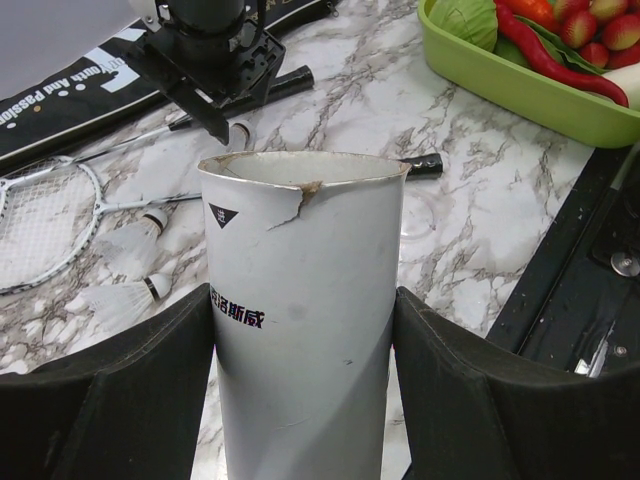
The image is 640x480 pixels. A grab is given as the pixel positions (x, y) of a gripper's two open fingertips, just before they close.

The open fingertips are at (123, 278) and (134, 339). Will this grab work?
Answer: Yes

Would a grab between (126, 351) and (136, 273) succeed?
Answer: Yes

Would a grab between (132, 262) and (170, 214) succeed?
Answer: No

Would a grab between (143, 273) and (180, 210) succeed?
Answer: No

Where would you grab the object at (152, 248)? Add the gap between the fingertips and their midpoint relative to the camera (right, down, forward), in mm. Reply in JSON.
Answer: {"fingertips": [[124, 270], [159, 207]], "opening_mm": 85, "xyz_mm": [-207, -8, 449]}

